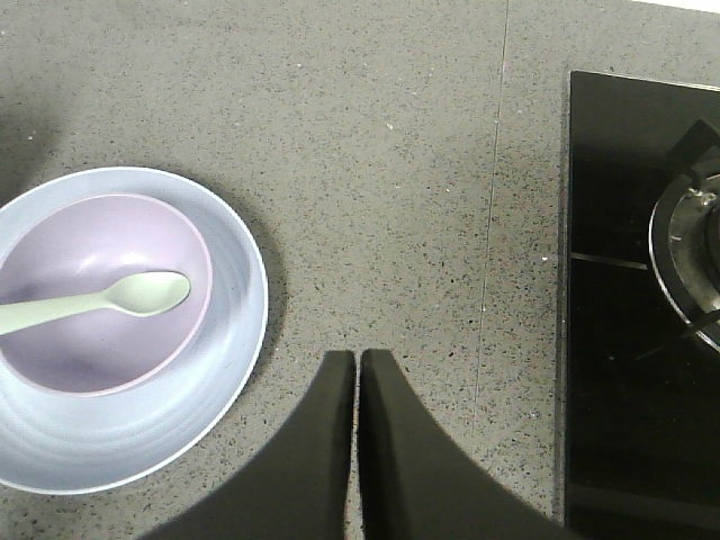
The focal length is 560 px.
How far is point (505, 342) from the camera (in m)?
0.396
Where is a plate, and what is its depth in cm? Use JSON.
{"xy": [65, 444], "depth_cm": 34.4}
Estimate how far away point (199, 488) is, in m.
0.346
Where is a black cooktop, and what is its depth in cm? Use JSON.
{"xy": [644, 413], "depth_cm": 37.2}
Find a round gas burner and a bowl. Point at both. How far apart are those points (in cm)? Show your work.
Round gas burner: pixel (683, 239), depth ≈ 42.4 cm
Bowl: pixel (96, 241), depth ≈ 39.7 cm
Difference across the image ≈ 42.9 cm
Depth difference = 42.4 − 39.7 = 2.7 cm
Straight-line distance = √(difference across the image² + depth difference²) = √(42.9² + 2.7²) = 43.0 cm
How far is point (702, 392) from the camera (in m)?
0.379
